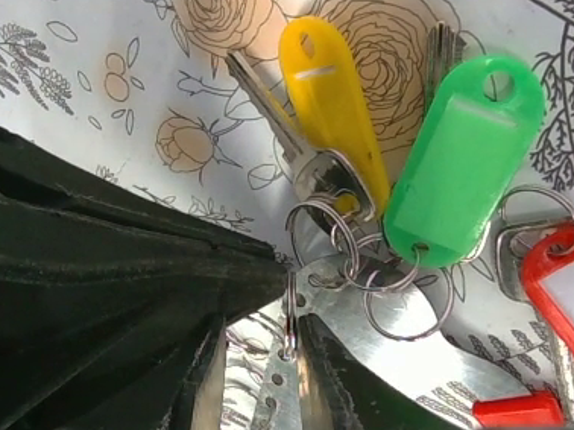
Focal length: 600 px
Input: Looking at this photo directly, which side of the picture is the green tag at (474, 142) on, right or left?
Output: right
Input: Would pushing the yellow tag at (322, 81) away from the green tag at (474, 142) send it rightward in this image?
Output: no
